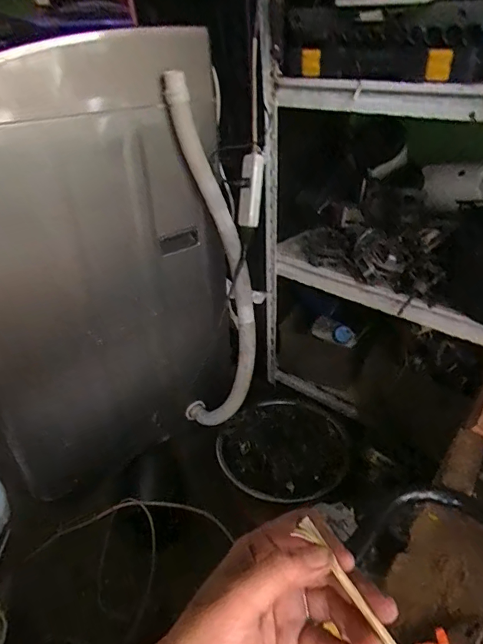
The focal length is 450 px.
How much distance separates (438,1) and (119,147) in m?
0.578

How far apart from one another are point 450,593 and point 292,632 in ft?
1.186

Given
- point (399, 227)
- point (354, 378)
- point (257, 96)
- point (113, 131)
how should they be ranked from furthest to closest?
point (354, 378) > point (399, 227) > point (257, 96) > point (113, 131)

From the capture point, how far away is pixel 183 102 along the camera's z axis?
0.734 metres

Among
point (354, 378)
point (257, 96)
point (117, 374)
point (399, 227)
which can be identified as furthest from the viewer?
point (354, 378)

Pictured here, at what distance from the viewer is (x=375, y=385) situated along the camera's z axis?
111.3 centimetres

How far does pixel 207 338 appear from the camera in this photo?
1062 millimetres

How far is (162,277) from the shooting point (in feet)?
3.058

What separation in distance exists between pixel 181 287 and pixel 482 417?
0.613 m

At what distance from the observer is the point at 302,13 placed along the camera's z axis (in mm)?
823

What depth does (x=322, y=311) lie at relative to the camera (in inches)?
45.31

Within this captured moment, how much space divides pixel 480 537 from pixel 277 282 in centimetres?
70.9

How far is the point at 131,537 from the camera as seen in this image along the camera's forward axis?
857 millimetres

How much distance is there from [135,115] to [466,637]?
85.9cm

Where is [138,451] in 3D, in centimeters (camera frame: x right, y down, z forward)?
(-25.2, 31.9, 110.2)

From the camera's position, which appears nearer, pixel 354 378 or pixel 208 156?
pixel 208 156

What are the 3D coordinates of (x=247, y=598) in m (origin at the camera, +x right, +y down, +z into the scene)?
(0.003, 0.140, 0.228)

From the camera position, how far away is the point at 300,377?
4.111 ft

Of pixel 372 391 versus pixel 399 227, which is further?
pixel 372 391

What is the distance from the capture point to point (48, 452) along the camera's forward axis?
42.15 inches

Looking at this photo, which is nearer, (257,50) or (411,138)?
(257,50)

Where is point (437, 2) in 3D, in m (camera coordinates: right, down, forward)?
(0.307, -0.501, 0.703)

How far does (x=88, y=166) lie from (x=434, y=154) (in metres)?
0.793
